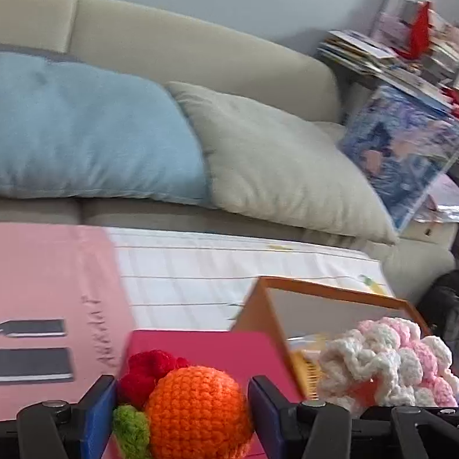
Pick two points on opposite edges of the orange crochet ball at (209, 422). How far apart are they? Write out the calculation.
Physical span ≈ 3.0 cm
Edges: (150, 431), (250, 416)
Span in pixels = √((250 - 150)² + (431 - 416)²) = 101 px
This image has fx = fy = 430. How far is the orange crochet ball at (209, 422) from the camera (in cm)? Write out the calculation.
Distance from the camera = focal length × physical span / span in pixels = 430 × 3.0 / 101 = 12.8 cm
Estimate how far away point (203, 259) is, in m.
0.603
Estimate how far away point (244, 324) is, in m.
0.428
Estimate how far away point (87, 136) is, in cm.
60.1
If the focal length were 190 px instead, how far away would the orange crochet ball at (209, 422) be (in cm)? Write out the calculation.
Distance from the camera = focal length × physical span / span in pixels = 190 × 3.0 / 101 = 5.6 cm
